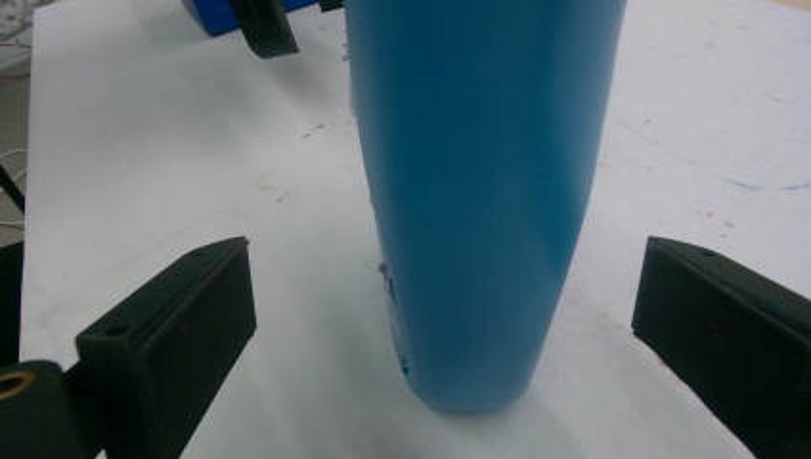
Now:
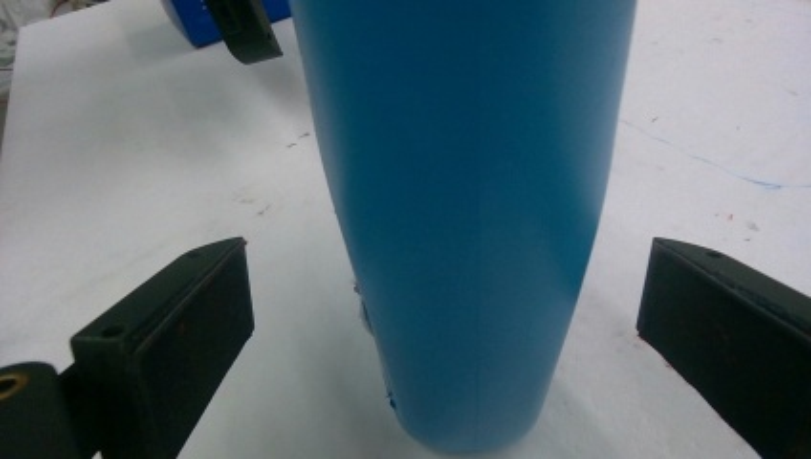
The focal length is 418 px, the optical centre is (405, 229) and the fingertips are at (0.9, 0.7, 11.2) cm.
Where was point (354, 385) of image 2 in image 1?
[363, 361]
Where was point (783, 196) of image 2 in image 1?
[758, 196]
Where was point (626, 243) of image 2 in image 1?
[615, 236]
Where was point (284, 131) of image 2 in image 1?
[299, 122]
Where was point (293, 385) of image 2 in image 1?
[308, 360]
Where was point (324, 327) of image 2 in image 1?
[336, 309]
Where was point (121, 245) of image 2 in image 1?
[148, 227]
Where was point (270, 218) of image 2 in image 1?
[289, 205]
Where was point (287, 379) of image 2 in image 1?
[303, 354]
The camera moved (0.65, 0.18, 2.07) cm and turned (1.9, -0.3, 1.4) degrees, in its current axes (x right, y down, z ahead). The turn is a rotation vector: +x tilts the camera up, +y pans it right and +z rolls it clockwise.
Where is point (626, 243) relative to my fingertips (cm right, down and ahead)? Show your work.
In image 1: (615, 236)
Lens distortion: small
With the camera's turn undone = (615, 236) rotated by (-1.9, 0.3, -1.4) degrees = (618, 245)
Parallax in x = 618 - 626 = -8 px, too small to triangulate
Estimated depth ≈ 21.5 cm
Right of the camera ≈ 11.5 cm
Down from the camera ≈ 0.8 cm
Offset = (right, down, depth) - fingertips = (11.5, 0.8, 21.5) - (0.9, 0.7, 11.2) = (10.6, 0.1, 10.3) cm
Is that point where the fingertips would close? no
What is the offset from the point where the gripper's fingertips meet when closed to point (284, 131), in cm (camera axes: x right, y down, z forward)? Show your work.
In image 1: (299, 122)
Lens distortion: small
With the camera's turn undone = (299, 122) rotated by (-1.9, 0.3, -1.4) degrees = (300, 139)
Parallax in x = 300 - 284 = 16 px
Pixels from centre = 300 - 405 = -105 px
Depth = (focal length * move right - pixels from centre * move ahead) / parallax = (418 * 0.65 - (-105) * 2.07) / 16 = (271.7 - (-217.35)) / 16 = 489.05 / 16 = 30.6 cm
Right of the camera = (x - centre x) * depth / focal length = (284 - 405) * 30.6 / 418 = -8.9 cm
Down from the camera = (y - centre y) * depth / focal length = (131 - 229) * 30.6 / 418 = -7.2 cm
Offset = (right, down, depth) - fingertips = (-8.9, -7.2, 30.6) - (0.9, 0.7, 11.2) = (-9.8, -7.9, 19.4) cm
Is that point where the fingertips would close? no
